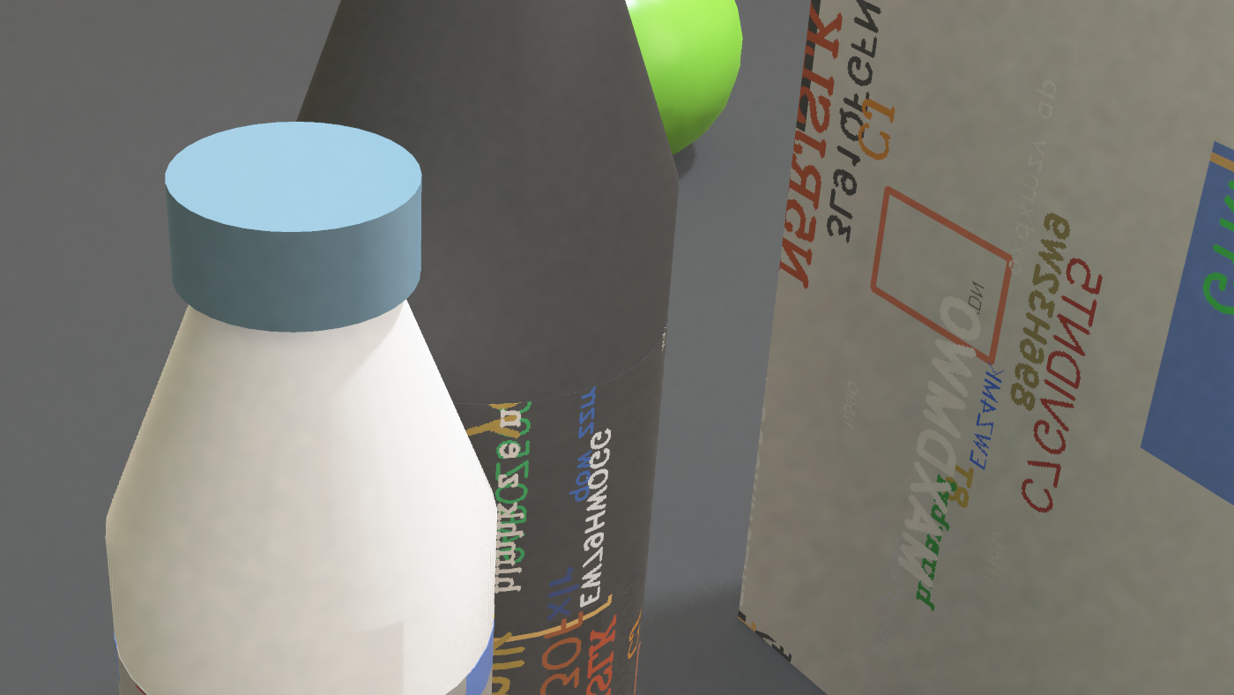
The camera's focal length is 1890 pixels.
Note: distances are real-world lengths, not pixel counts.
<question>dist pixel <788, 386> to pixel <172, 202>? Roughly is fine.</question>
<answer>18cm.</answer>
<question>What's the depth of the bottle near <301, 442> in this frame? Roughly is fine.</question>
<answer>22cm.</answer>
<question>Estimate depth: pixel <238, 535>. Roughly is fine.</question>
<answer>23cm.</answer>
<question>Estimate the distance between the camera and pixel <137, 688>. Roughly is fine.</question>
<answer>24cm.</answer>
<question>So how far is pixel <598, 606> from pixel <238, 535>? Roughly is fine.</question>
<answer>9cm.</answer>
